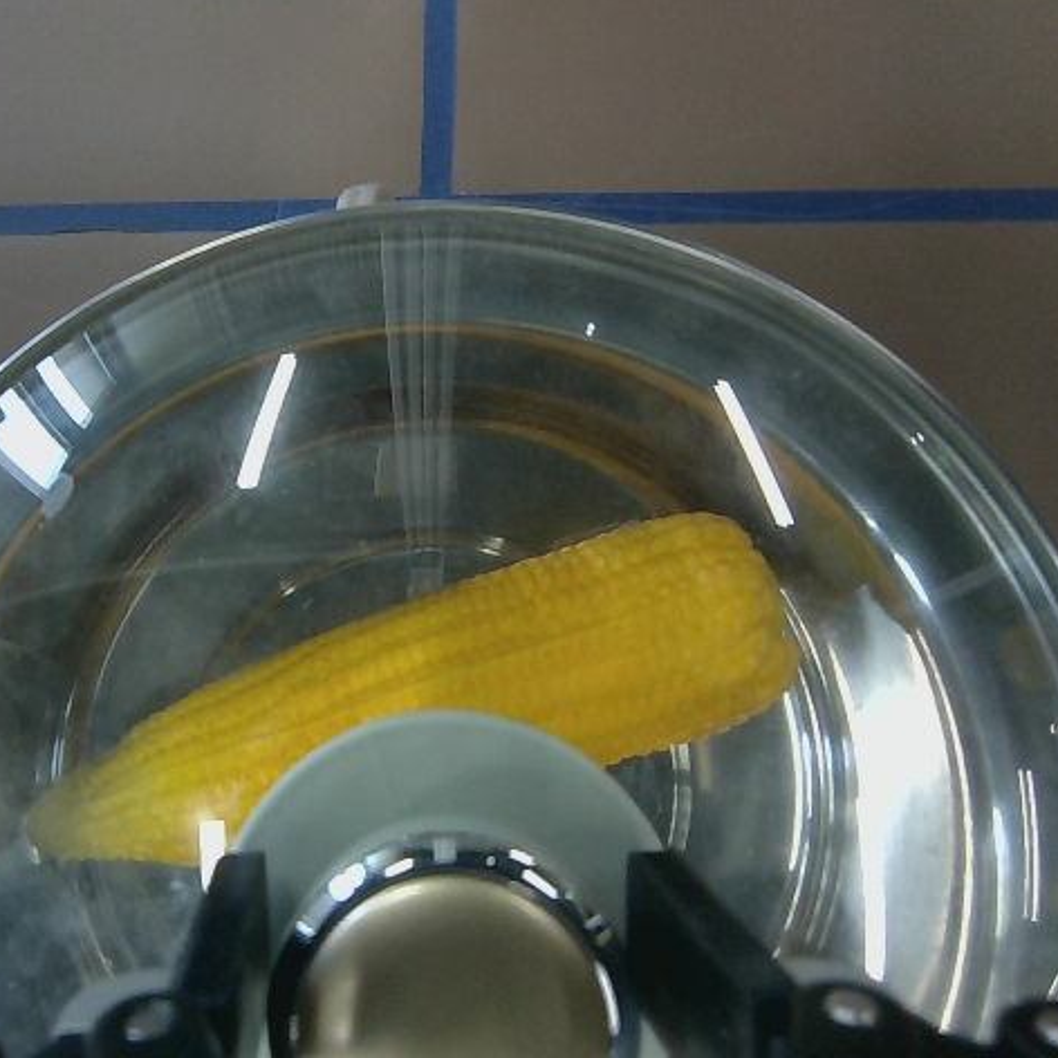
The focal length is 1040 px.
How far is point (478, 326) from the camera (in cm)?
20.8
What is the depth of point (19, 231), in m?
0.332
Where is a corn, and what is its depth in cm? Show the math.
Position in the image: (633, 642)
Opposite edges: (31, 842), (776, 594)
Span in the image = sqrt((776 - 31)^2 + (842 - 594)^2) = 785 px
Physical span: about 17.6 cm
Distance = focal length * physical span / span in the image = 1040 * 17.6 / 785 = 23.3 cm
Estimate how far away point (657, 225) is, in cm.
31.9
